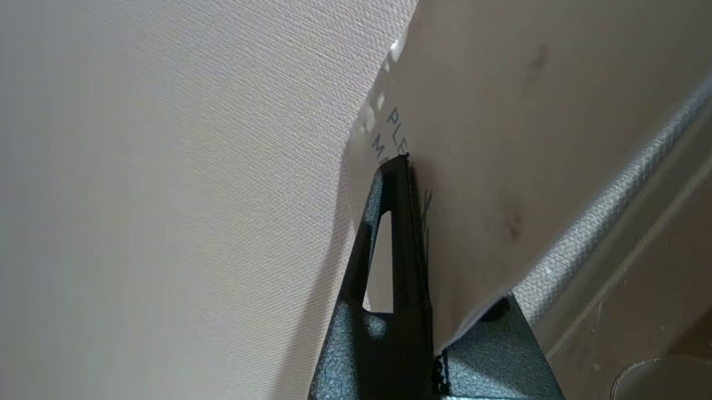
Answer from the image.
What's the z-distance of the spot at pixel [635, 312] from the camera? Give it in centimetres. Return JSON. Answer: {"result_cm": 11.8}
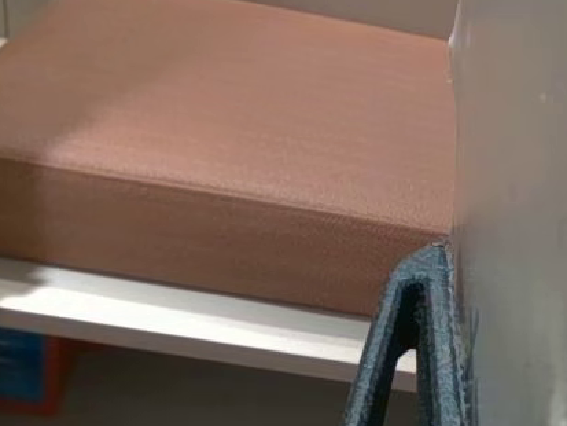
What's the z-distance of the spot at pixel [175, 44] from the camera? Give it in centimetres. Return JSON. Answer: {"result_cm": 86.3}
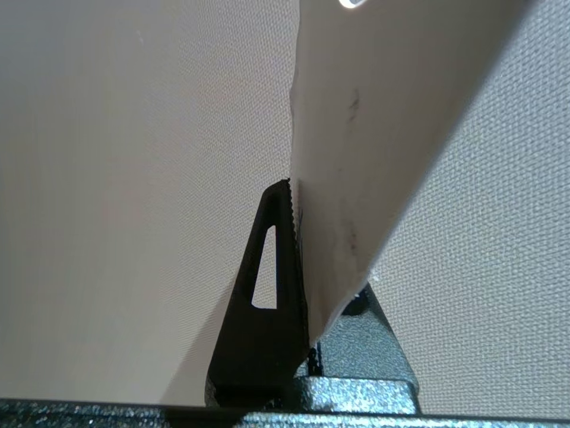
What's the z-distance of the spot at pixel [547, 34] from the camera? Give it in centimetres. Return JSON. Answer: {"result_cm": 10.7}
